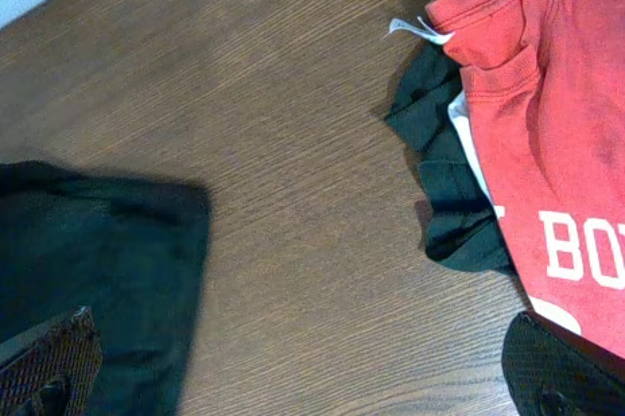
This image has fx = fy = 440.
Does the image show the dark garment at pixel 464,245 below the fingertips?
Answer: No.
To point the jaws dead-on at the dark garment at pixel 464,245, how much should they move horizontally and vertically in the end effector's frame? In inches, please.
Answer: Move the gripper 4.2 inches to the right and 3.6 inches down.
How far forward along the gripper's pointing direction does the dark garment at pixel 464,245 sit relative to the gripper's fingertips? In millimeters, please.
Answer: Roughly 170 millimeters ahead of the tips.
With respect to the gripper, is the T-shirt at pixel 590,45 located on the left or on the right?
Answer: I'd say right.
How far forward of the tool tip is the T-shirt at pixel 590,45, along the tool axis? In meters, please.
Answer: Roughly 0.207 meters.
